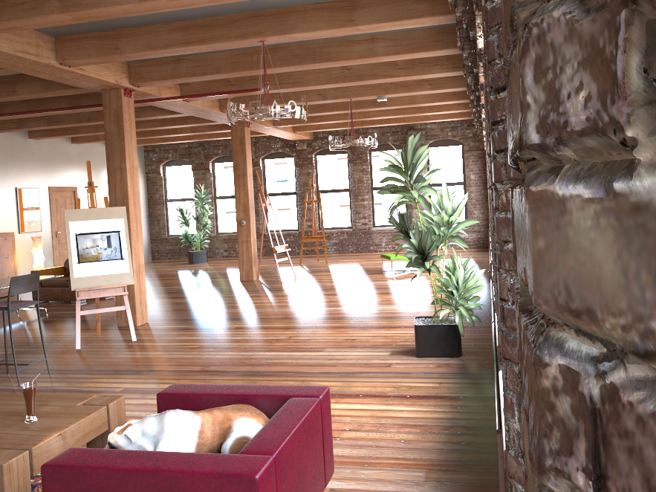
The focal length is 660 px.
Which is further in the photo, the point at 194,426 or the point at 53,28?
the point at 53,28

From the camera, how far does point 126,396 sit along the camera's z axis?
17.8 ft

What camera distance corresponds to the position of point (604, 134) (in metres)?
0.25

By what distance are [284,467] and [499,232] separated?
4.51ft

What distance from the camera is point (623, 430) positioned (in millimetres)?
250

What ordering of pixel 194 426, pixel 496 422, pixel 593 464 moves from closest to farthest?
pixel 593 464, pixel 194 426, pixel 496 422

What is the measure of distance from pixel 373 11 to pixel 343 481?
4.26 metres

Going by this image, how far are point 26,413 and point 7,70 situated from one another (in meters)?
5.14

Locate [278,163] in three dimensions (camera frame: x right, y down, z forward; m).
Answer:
(-1.33, -2.22, 17.73)

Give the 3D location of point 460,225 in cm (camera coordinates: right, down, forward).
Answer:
(118, -18, 585)

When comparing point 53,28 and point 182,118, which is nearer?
point 53,28

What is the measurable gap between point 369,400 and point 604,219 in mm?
4862

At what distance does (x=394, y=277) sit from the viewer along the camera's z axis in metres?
12.1

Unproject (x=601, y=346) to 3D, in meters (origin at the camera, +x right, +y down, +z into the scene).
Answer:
(0.11, 0.04, 0.27)

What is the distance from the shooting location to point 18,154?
44.1 ft

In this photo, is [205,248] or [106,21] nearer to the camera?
[106,21]

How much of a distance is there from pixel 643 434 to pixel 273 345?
272 inches

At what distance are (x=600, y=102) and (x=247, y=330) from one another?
25.7ft

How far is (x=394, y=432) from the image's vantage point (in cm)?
428

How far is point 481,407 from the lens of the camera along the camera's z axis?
468 centimetres

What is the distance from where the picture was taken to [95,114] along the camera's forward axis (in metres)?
11.7

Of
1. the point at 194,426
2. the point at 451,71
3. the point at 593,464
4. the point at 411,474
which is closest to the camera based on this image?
the point at 593,464

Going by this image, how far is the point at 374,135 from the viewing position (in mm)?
10536
